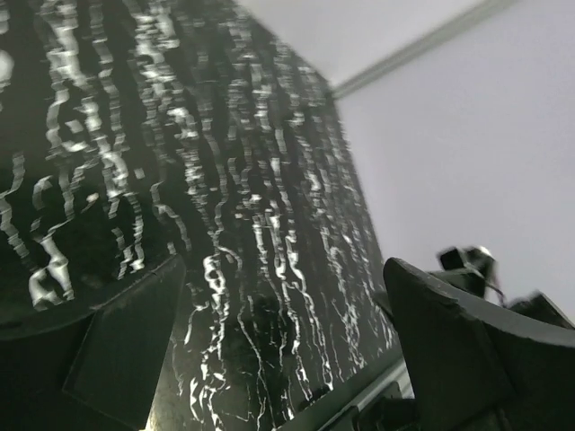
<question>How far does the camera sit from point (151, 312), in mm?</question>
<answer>115 millimetres</answer>
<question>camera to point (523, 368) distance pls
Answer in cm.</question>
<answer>6.3 centimetres</answer>
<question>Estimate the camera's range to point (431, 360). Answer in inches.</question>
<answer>4.0 inches</answer>
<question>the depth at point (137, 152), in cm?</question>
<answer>35.9 centimetres</answer>
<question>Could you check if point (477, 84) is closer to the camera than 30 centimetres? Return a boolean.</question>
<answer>false</answer>
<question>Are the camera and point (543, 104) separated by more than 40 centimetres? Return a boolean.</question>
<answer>true</answer>
